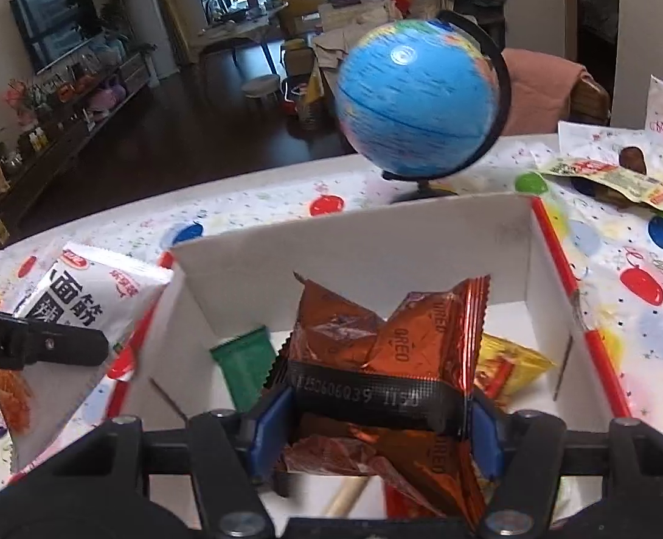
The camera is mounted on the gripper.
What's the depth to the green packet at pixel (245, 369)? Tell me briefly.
It's roughly 360 millimetres from the lens.
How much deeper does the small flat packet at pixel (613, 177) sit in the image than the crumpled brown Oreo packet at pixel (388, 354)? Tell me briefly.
About 277 millimetres.
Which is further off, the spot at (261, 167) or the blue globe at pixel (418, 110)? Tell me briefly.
The spot at (261, 167), by depth.
